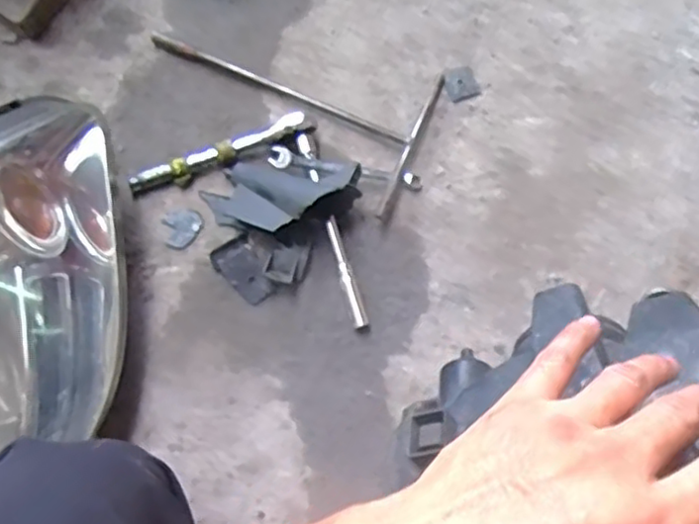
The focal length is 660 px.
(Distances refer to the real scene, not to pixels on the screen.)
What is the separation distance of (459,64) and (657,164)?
0.777ft

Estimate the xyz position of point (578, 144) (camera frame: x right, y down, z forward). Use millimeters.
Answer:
(244, -125, 706)

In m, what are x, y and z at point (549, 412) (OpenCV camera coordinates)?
(0.081, 0.061, 0.268)

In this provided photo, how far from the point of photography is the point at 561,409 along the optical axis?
0.887 feet

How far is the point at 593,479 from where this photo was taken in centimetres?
24.1

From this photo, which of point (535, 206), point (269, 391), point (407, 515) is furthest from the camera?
point (535, 206)

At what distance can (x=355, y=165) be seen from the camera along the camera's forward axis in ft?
2.07

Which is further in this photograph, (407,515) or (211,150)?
(211,150)

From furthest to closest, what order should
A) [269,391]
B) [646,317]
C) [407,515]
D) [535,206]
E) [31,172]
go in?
[535,206] → [269,391] → [31,172] → [646,317] → [407,515]

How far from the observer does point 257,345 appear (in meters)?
0.63

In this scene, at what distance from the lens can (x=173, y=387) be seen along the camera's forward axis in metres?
0.62

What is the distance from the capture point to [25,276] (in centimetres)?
54.5

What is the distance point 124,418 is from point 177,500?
22.0 cm

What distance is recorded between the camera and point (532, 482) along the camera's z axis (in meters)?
0.25

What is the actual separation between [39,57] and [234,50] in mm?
206

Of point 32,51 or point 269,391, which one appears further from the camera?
point 32,51

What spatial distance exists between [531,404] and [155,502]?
239 millimetres

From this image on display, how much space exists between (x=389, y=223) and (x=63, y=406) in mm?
340

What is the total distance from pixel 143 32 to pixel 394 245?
351mm

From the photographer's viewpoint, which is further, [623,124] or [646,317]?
[623,124]

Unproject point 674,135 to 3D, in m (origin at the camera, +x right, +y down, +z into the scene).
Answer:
(0.352, -0.137, 0.717)

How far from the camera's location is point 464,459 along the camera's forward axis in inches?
10.43

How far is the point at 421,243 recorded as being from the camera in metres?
0.67
